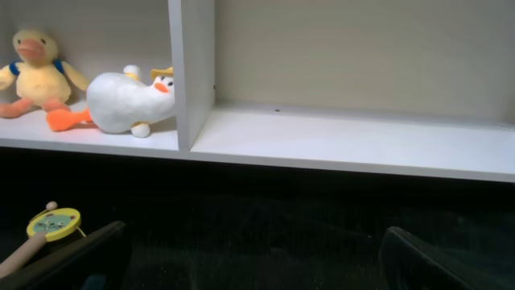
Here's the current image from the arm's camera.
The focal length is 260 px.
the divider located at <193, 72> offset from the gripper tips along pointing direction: 24 cm
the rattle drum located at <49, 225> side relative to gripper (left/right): left
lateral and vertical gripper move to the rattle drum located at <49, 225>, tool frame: left: 23 cm, down: 14 cm
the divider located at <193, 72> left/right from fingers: left: 8 cm
